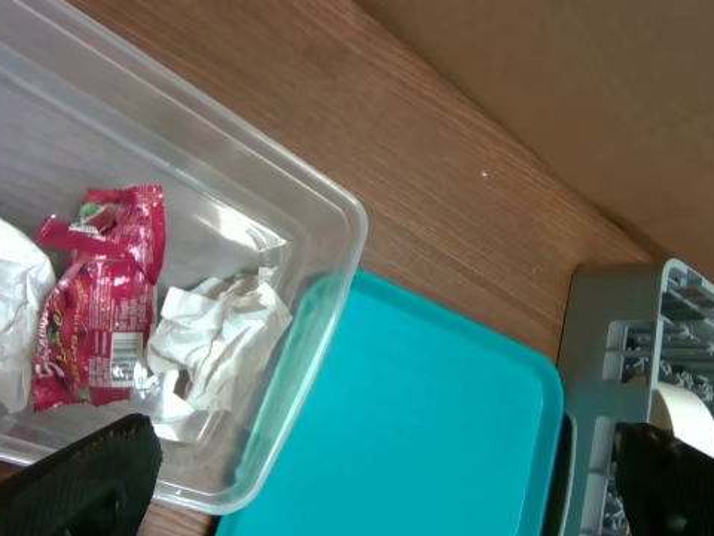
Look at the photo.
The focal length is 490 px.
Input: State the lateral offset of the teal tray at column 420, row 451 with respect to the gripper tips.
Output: Right: 26 mm
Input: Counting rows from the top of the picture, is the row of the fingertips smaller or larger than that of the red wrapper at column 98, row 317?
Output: Larger
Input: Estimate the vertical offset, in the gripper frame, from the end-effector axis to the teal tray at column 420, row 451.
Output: Down: 251 mm
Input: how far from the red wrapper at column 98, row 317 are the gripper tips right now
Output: Around 257 mm
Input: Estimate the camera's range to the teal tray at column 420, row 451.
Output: Around 414 mm
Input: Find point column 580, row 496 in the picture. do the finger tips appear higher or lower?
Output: Higher
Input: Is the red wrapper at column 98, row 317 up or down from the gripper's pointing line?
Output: Down
